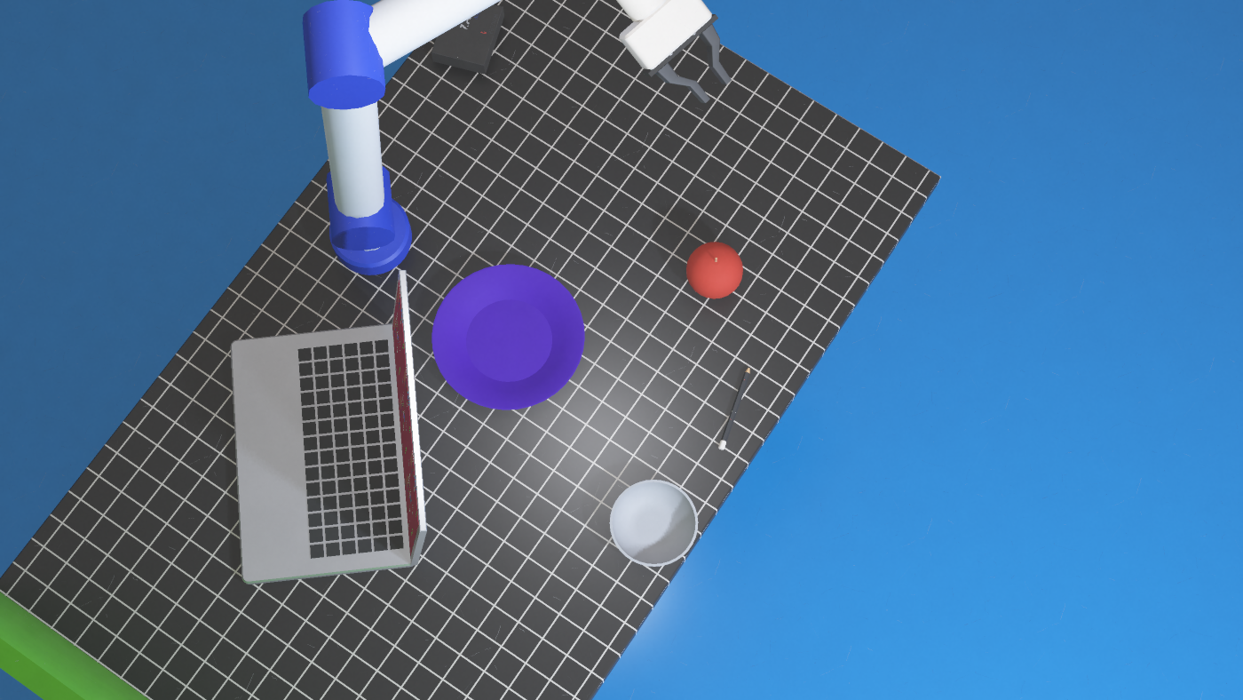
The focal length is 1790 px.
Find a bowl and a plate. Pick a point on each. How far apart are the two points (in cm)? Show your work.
Bowl: pixel (653, 522), depth ≈ 215.8 cm
Plate: pixel (508, 337), depth ≈ 222.8 cm
Gap across the image ≈ 28.7 cm
Depth gap = 222.8 − 215.8 = 7.0 cm
Straight-line distance = √(gap across the image² + depth gap²) = √(28.7² + 7.0²) = 29.5 cm
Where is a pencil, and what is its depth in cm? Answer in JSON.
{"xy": [734, 409], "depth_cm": 219.6}
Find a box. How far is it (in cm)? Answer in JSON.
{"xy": [471, 41], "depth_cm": 232.4}
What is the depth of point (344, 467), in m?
2.170
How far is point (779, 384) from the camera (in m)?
2.213
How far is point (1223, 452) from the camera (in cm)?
287.5
